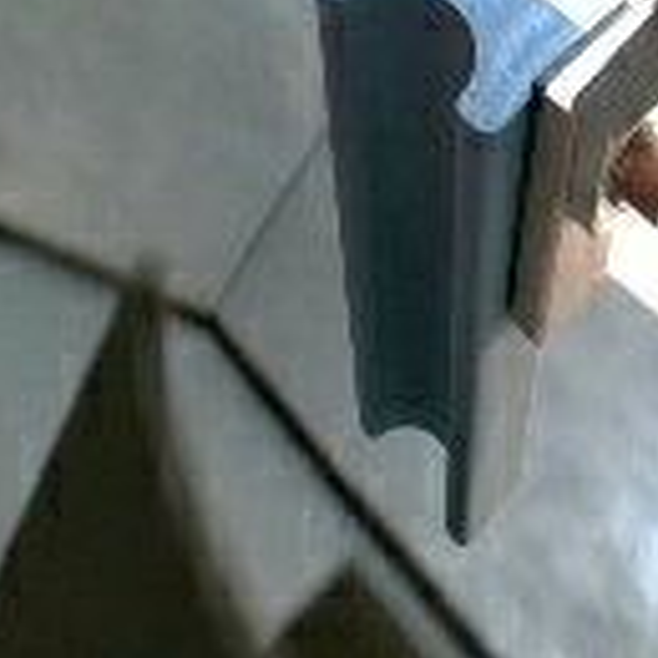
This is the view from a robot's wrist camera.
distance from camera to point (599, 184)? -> It's about 10.5 centimetres away.
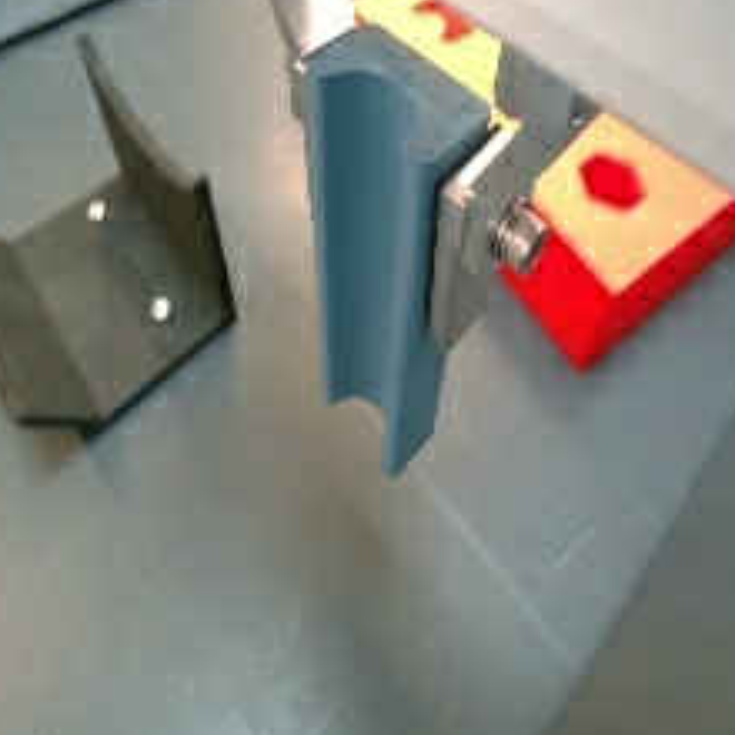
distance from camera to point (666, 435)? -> It's about 26.0 centimetres away.
